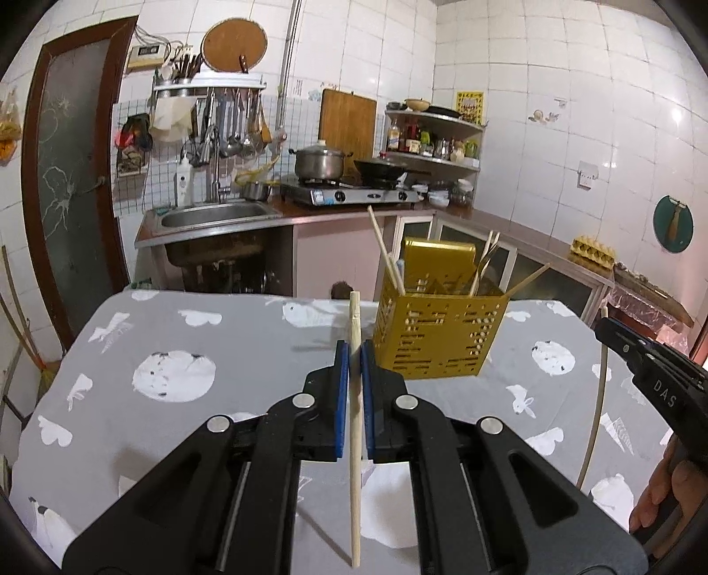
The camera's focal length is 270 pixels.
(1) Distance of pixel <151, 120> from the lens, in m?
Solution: About 0.806 metres
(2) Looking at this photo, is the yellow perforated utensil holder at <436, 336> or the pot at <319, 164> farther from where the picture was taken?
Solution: The pot
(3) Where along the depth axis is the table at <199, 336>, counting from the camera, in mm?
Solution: About 357 millimetres
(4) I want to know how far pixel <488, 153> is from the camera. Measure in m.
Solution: About 1.703 metres
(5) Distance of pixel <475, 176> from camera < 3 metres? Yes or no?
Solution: Yes
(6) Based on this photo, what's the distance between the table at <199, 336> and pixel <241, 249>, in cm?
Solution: About 74.4 centimetres
